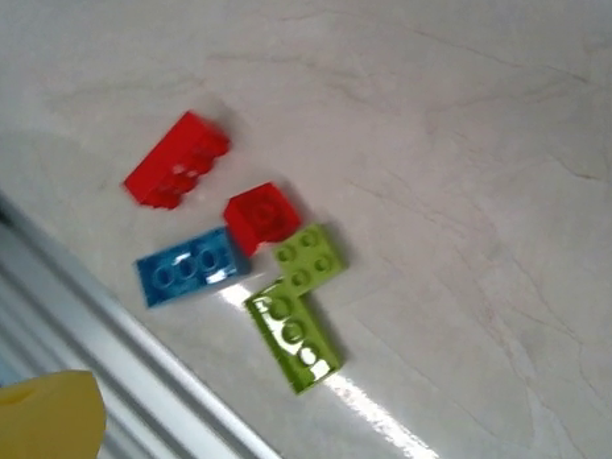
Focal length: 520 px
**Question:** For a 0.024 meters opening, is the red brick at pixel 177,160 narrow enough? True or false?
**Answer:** False

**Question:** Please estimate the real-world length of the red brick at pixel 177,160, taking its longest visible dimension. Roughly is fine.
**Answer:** Approximately 0.07 meters

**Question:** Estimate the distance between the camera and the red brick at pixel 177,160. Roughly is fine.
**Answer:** Approximately 0.31 meters

